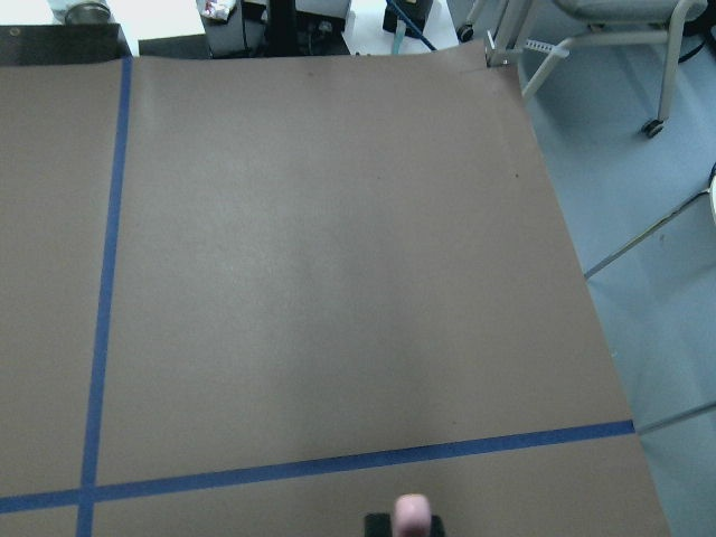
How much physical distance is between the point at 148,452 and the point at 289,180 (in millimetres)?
250

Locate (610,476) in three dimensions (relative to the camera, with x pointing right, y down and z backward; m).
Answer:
(0.183, 0.153, -0.376)

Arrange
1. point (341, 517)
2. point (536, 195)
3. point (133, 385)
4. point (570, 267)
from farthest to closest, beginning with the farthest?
1. point (536, 195)
2. point (570, 267)
3. point (133, 385)
4. point (341, 517)

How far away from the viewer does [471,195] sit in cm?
47.9

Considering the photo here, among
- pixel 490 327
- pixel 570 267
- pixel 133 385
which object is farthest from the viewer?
pixel 570 267

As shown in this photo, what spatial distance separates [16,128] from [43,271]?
0.158 meters

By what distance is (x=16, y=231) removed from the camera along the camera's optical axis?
0.428 m

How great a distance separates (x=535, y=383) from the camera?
404 mm

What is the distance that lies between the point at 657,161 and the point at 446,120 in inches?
61.75

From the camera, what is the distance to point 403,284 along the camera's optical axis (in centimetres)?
43.3

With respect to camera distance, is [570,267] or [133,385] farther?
[570,267]

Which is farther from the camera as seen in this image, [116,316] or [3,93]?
[3,93]

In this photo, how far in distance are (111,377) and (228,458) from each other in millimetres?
107

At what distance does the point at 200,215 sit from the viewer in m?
0.448

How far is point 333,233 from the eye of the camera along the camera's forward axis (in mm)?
450

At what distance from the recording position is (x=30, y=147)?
467mm

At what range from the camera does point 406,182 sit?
480 mm

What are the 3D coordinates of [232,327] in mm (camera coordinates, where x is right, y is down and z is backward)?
(-100, 47, -405)

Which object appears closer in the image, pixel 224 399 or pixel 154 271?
pixel 224 399

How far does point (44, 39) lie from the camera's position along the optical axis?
56.7cm

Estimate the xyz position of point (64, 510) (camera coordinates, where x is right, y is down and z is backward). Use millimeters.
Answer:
(-196, 162, -342)

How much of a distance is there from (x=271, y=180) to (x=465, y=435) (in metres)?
0.272

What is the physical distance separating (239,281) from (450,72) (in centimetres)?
31.8
